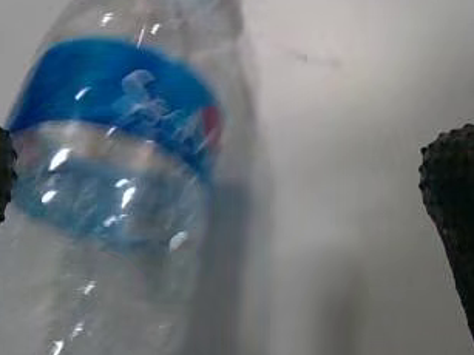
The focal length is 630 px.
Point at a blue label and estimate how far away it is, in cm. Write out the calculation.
Position in the image: (125, 87)
Endpoints: (30, 76), (220, 123)
Span in pixels = sqrt((220 - 30)^2 + (123 - 76)^2) = 196 px
Physical span ≈ 4.6 cm
Depth = focal length * physical span / span in pixels = 630 * 4.6 / 196 = 14.8 cm
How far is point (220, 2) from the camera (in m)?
0.205
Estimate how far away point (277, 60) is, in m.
0.186
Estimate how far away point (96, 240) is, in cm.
12.8
